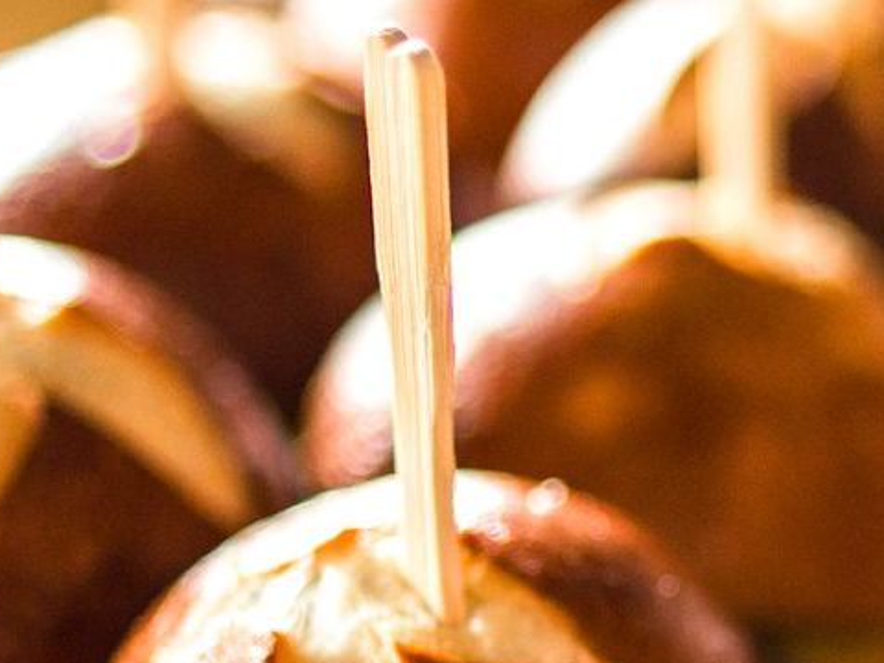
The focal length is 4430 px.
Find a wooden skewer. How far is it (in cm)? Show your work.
Pixel: (417, 301)
Edges: (402, 35), (442, 623)
Apparent span = sqrt((442 - 402)**2 + (623 - 35)**2) = 589 px
Actual span ~ 4.1 cm
Depth = focal length * actual span / apparent span = 4430 * 4.1 / 589 = 30.8 cm
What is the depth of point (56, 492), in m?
0.345
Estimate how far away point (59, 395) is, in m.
0.350
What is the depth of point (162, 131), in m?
0.411
